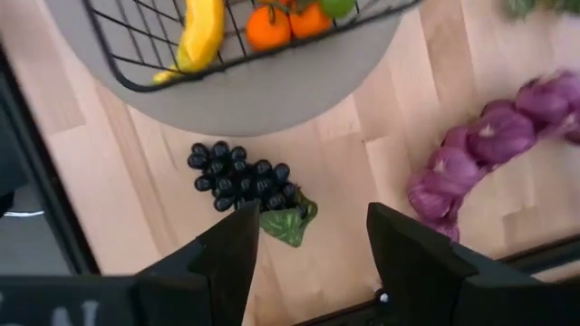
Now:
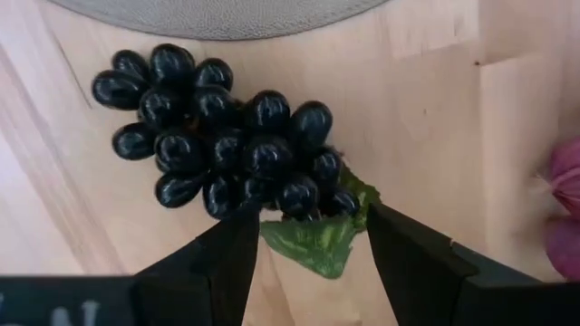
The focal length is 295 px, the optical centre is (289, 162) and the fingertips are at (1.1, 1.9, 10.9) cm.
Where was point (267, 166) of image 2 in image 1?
[262, 190]
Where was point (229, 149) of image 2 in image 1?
[246, 184]
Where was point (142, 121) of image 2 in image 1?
[207, 174]
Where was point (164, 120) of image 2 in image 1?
[219, 173]
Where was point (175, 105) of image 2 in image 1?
[224, 166]
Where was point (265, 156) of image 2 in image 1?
[261, 185]
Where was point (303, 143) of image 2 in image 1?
[277, 181]
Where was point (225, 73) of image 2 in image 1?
[243, 152]
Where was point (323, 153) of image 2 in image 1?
[287, 184]
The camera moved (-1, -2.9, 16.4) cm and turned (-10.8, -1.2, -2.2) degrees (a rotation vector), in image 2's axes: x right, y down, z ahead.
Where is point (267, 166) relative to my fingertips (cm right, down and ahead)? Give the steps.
Same point in image 1: (262, 190)
Lens distortion: small
With the camera's turn undone = (262, 190) rotated by (10.8, 1.2, 2.2) degrees = (268, 133)
Parallax in y = 133 - 166 = -33 px
Pixels from centre = 133 - 162 = -29 px
Depth = (focal length · move down - pixels from centre · move ahead) / parallax = (295 · (-2.9) - (-29) · 16.4) / (-33) = (-855.5 - (-475.6)) / (-33) = -379.9 / (-33) = 11.5 cm
Right of the camera = (x - centre x) · depth / focal length = (267 - 289) · 11.5 / 295 = -0.9 cm
Down from the camera = (y - centre y) · depth / focal length = (166 - 162) · 11.5 / 295 = 0.2 cm
Offset = (right, down, depth) - fingertips = (-0.9, 0.2, 11.5) - (1.1, 1.9, 10.9) = (-2.0, -1.7, 0.6) cm
Would closing now pinch that exact spot? maybe
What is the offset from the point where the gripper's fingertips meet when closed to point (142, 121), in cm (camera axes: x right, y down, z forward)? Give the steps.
Same point in image 1: (207, 174)
Lens distortion: small
With the camera's turn undone = (207, 174) rotated by (10.8, 1.2, 2.2) degrees = (213, 115)
Parallax in x = 213 - 142 = 71 px
Pixels from centre = 213 - 289 = -76 px
Depth = (focal length · move right - pixels from centre · move ahead) / parallax = (295 · (-1) - (-76) · 16.4) / 71 = (-295 - (-1246.4)) / 71 = 951.4 / 71 = 13.4 cm
Right of the camera = (x - centre x) · depth / focal length = (142 - 289) · 13.4 / 295 = -6.7 cm
Down from the camera = (y - centre y) · depth / focal length = (121 - 162) · 13.4 / 295 = -1.9 cm
Offset = (right, down, depth) - fingertips = (-6.7, -1.9, 13.4) - (1.1, 1.9, 10.9) = (-7.8, -3.8, 2.5) cm
Would closing now pinch that exact spot? no
